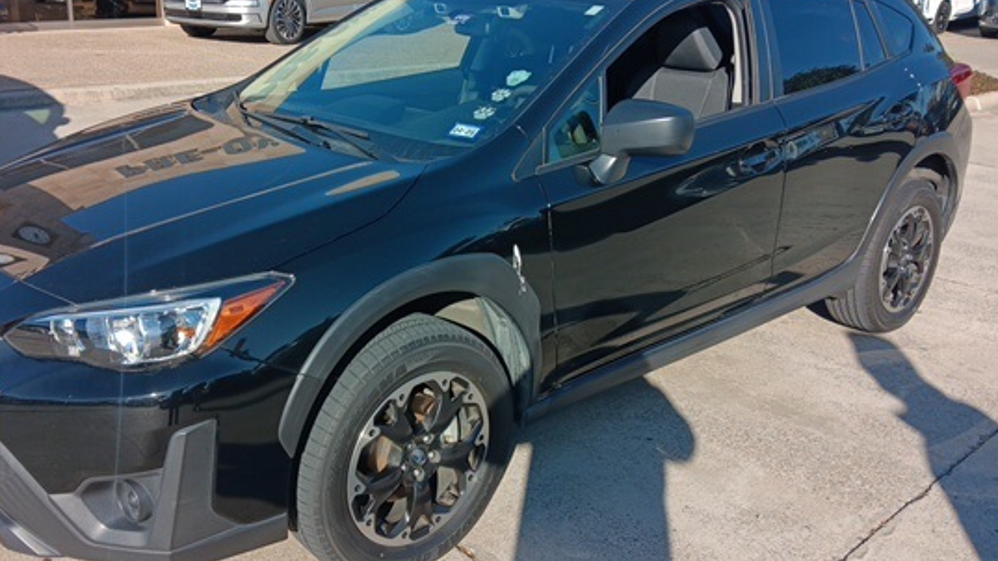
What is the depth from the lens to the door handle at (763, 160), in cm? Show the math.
Opposite edges: (737, 164), (782, 152)
Real span parallel to the image plane ≈ 15.0 cm
Span in the image = √((782 − 737)² + (164 − 152)²) = 47 px
Focal length ≈ 890 px
Distance = focal length × real span ÷ span in the image = 890 × 15.0 ÷ 47 = 284.0 cm
